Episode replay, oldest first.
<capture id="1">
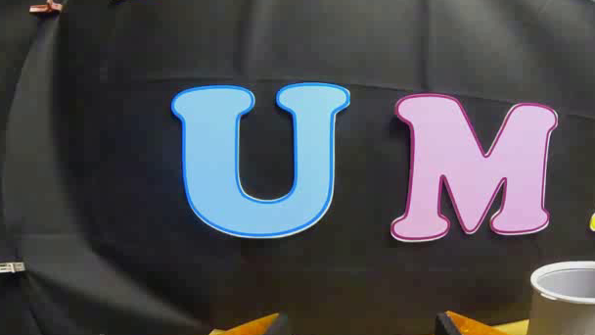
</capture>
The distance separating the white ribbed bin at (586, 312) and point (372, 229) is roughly 39.6 cm.
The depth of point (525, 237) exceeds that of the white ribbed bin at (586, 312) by 26.8 cm.
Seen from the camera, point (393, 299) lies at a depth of 55.7 cm.
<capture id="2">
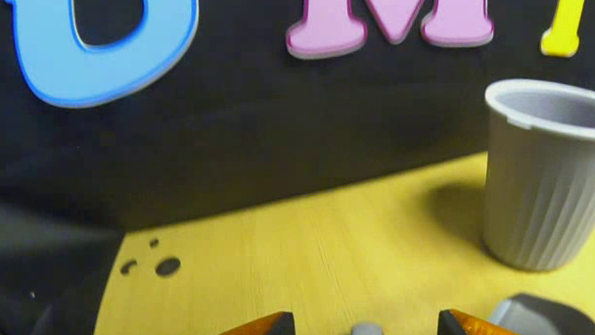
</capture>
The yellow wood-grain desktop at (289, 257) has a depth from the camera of 47.2 cm.
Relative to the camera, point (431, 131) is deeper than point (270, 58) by 11.8 cm.
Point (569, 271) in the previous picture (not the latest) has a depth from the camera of 38.0 cm.
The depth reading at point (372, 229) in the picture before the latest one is 53.9 cm.
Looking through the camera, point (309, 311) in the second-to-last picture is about 58.4 cm away.
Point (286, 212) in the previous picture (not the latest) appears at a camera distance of 53.2 cm.
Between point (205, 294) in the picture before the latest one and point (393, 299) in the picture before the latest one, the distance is 38.7 cm.
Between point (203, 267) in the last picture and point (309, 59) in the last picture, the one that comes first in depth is point (309, 59) in the last picture.
